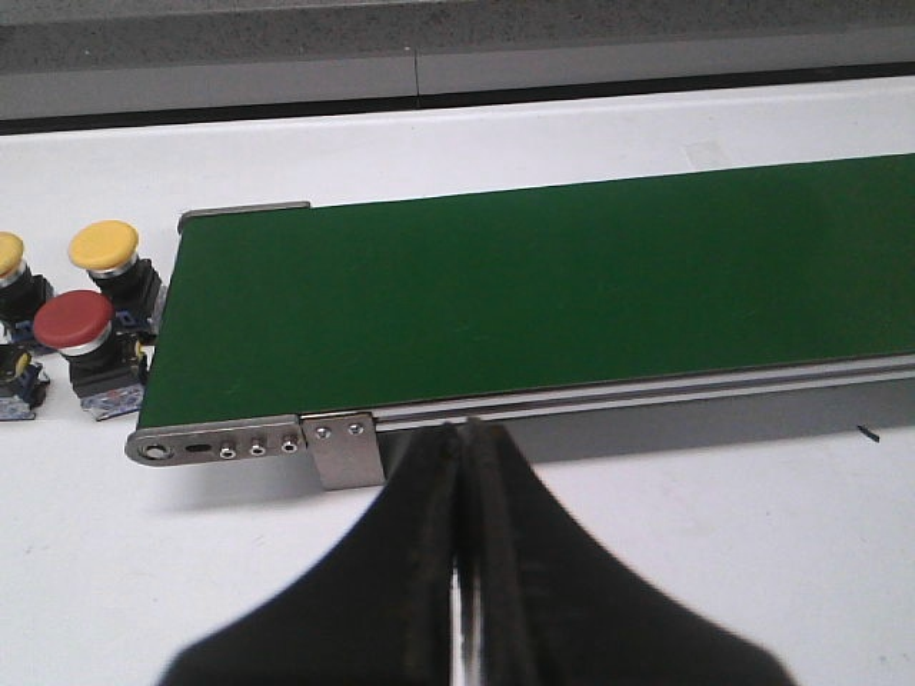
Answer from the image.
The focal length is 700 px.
For the yellow button at (103, 246) and the metal bracket at (340, 442), whose distance to the camera is larger? The yellow button.
how wide would u say the yellow button at (103, 246) is
Use millimetres. A rough figure will do. Write numbers in words. Thirty-seven millimetres.
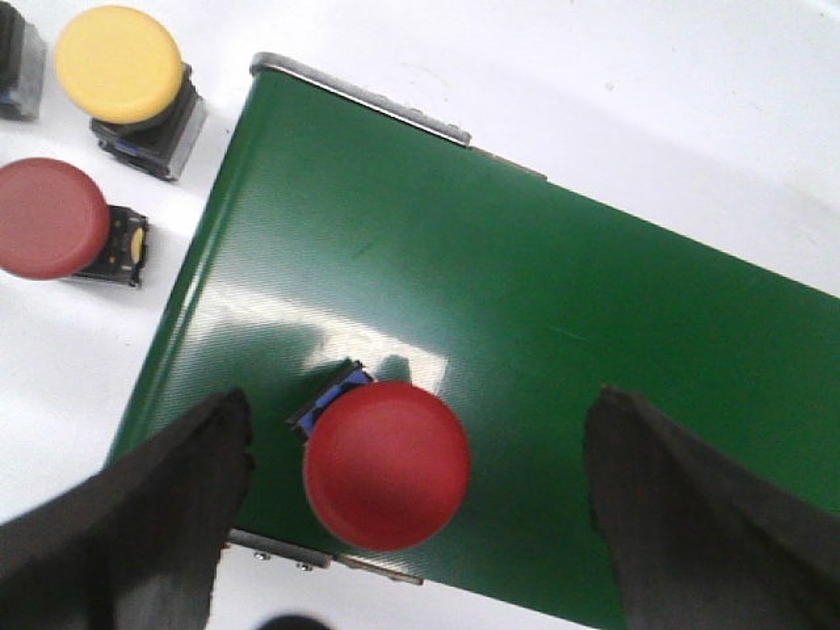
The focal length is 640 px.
For the yellow mushroom-head push button at (121, 68) and the big glossy red button cap at (386, 462), whose distance to the camera is larger? The yellow mushroom-head push button.
how wide would u say the big glossy red button cap at (386, 462) is
Use millimetres. A rough figure will do. Write numbers in words. Forty-three millimetres.
